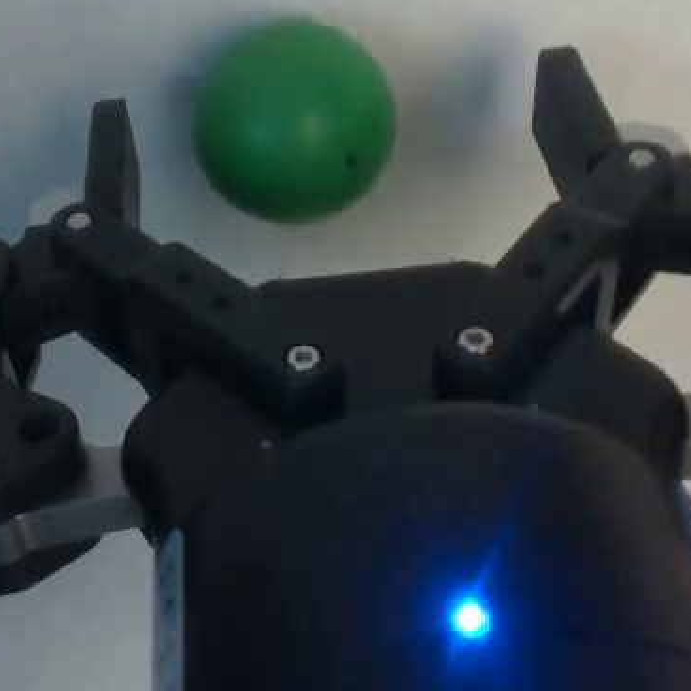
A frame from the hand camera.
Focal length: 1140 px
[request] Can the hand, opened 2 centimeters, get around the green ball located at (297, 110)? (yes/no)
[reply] no
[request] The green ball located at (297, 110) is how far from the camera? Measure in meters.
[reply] It's roughly 0.233 meters from the lens.
